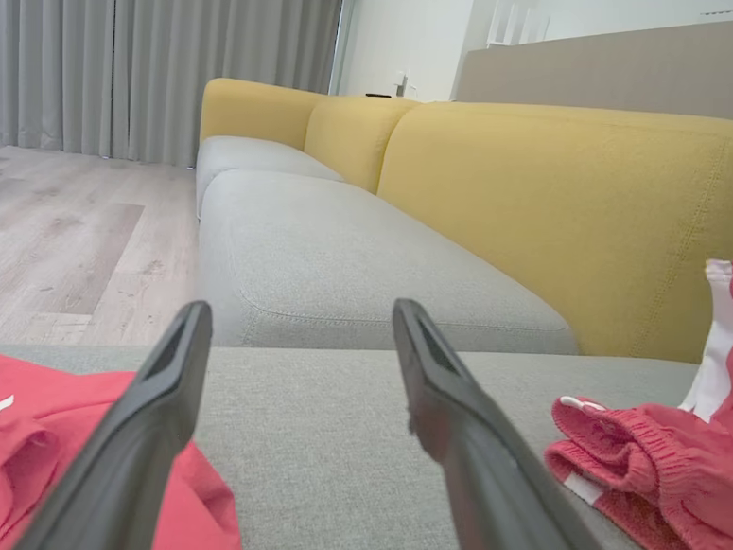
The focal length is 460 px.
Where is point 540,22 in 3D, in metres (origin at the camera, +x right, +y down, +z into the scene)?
(0.654, -0.960, 1.841)

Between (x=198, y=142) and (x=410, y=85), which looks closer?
(x=410, y=85)

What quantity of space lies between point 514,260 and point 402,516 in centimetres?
80.4

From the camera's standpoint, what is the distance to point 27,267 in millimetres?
1246

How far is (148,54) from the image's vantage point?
3.016m

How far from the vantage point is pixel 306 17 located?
330.6 cm

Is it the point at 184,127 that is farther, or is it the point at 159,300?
the point at 184,127

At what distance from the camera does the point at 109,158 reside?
311.3 cm

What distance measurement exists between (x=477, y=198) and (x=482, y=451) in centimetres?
111.4

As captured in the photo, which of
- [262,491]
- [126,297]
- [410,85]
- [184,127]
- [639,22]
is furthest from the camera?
[184,127]

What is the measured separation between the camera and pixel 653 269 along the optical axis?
739 millimetres

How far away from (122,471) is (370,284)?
62.9cm

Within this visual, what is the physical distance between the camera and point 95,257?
1.421 meters

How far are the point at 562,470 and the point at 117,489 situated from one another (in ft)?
1.040

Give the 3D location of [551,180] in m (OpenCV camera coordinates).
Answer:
(0.347, -0.180, 0.932)

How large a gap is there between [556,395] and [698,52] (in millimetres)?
969

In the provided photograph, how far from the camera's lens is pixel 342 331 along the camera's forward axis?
61.2cm

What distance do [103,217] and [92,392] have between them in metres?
1.901

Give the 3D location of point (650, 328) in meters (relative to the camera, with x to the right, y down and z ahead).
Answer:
(0.422, 0.080, 0.750)

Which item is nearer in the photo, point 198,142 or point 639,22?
point 639,22

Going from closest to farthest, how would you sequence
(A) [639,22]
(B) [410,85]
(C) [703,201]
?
1. (C) [703,201]
2. (A) [639,22]
3. (B) [410,85]

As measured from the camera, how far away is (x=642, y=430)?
0.923 ft

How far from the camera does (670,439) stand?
0.278m
